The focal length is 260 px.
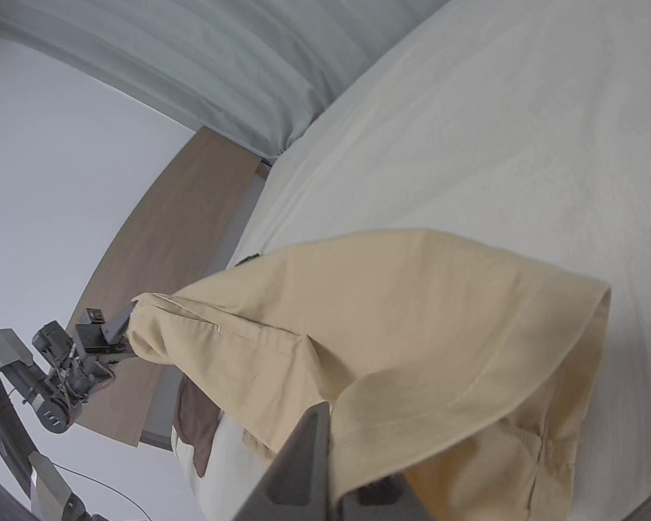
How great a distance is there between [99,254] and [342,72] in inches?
49.86

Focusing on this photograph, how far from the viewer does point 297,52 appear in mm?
939

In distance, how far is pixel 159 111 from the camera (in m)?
1.195

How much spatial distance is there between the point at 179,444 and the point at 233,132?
143.8cm

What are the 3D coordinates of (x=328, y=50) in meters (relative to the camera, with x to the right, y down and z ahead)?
(0.008, -0.882, 0.899)

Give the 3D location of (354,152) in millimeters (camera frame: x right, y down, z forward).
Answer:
(58, -223, 508)

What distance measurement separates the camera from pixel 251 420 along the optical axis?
189 millimetres

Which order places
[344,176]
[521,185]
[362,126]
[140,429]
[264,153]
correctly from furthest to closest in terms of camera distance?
[264,153], [140,429], [362,126], [344,176], [521,185]

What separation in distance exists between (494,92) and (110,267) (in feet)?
3.979

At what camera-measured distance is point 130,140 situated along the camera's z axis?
3.509 feet

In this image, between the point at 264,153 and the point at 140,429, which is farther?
the point at 264,153

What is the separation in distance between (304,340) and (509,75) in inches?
15.10

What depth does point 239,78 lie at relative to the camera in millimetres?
1049

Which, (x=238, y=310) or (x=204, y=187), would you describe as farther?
(x=204, y=187)

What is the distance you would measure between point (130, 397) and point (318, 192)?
0.941 meters

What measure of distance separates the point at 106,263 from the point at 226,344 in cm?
97.5

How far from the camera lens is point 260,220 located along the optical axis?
3.041 feet

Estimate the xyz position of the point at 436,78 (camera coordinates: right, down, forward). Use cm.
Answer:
(19.7, -33.0, 38.2)

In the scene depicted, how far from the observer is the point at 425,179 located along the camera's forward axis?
0.916 ft

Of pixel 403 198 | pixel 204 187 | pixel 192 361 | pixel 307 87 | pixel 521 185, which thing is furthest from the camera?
pixel 204 187

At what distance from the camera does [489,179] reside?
0.200m

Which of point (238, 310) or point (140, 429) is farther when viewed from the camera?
point (140, 429)

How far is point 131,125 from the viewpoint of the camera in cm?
109.2
